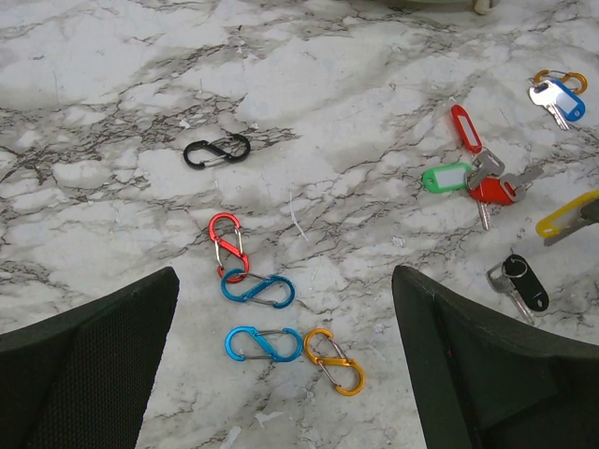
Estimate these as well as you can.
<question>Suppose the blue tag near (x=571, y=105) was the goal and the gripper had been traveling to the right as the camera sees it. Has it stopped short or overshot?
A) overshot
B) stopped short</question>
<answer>B)</answer>
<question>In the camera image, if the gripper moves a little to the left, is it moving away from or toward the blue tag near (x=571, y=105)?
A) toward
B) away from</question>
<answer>B)</answer>
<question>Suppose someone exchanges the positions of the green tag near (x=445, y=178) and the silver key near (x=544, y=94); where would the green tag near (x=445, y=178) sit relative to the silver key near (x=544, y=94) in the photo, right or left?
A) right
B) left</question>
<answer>A)</answer>
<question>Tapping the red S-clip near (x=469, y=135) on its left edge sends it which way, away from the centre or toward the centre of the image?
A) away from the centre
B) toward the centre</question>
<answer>A)</answer>
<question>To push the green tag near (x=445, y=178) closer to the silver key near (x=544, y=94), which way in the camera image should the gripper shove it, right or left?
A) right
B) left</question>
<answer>A)</answer>
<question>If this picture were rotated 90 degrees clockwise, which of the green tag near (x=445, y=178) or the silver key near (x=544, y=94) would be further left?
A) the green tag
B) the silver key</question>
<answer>A)</answer>
